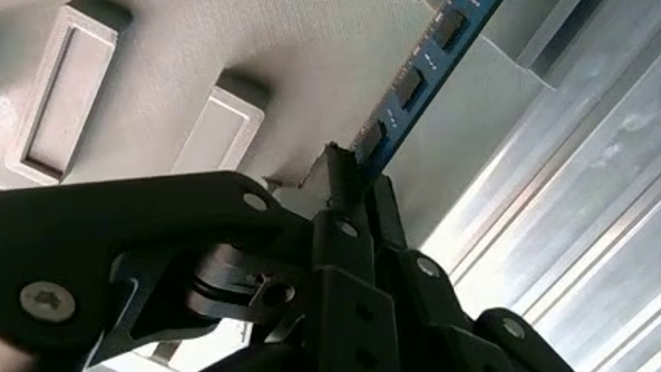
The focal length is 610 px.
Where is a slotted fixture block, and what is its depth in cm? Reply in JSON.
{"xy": [81, 45], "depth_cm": 17.7}
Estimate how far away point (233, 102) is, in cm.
18.4
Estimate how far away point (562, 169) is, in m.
0.212
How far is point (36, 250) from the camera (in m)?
0.082
